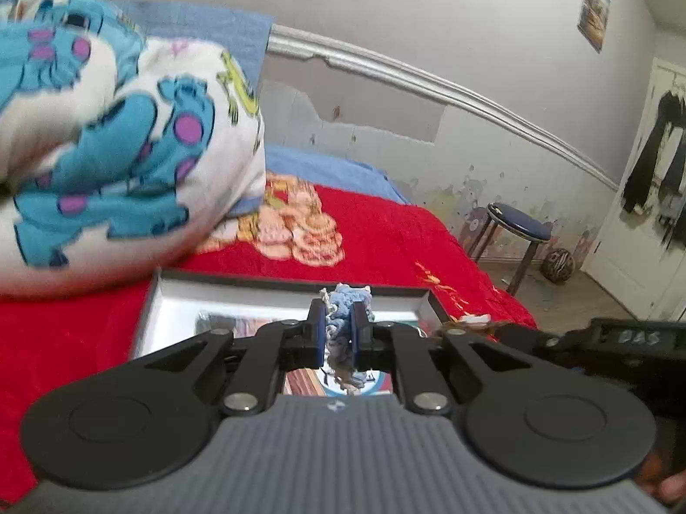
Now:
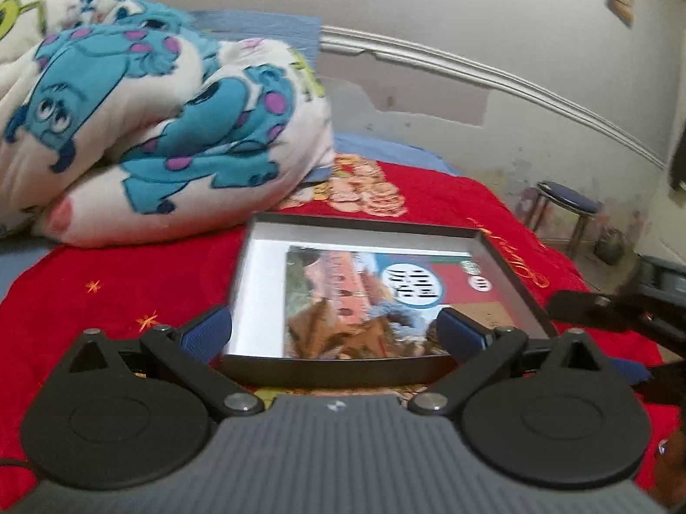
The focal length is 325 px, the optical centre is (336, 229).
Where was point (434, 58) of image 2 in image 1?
[389, 68]
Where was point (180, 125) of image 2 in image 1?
[75, 157]
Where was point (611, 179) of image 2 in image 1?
[563, 201]
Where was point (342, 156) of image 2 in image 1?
[277, 178]
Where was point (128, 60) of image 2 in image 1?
[23, 71]
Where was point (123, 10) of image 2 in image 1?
[49, 1]
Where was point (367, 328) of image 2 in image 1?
hidden
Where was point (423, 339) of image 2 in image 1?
hidden
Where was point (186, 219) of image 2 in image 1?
[82, 275]
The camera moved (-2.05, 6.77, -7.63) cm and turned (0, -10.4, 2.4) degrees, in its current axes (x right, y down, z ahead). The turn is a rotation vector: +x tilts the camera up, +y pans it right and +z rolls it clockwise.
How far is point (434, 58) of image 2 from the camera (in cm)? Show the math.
In image 1: (389, 68)
Lens distortion: too large to triangulate
Depth by eye ≈ 108.8 cm
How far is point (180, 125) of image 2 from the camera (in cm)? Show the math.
In image 1: (75, 157)
Lens distortion: too large to triangulate
Depth by eye ≈ 36.0 cm
